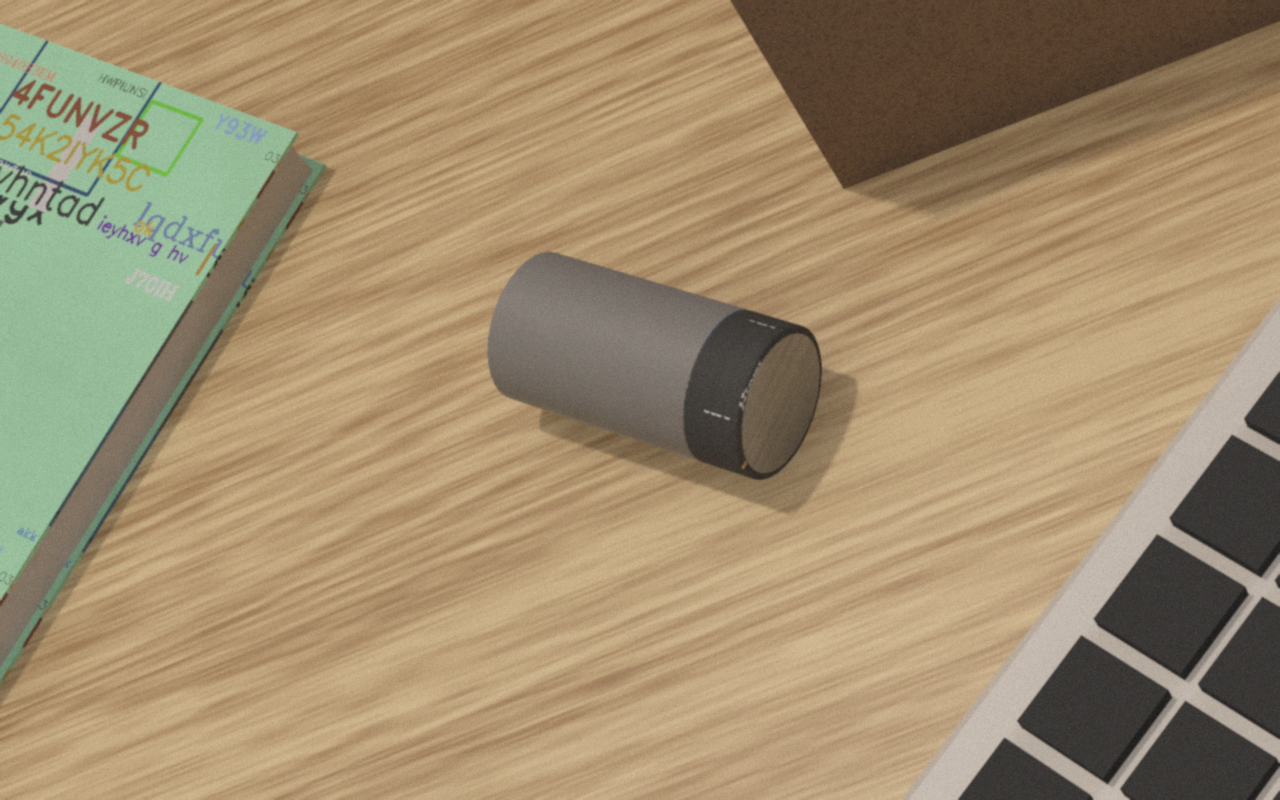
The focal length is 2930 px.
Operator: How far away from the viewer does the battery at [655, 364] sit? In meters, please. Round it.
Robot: 0.47
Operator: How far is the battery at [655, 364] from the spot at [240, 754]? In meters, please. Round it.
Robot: 0.10
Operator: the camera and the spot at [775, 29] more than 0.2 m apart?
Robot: yep
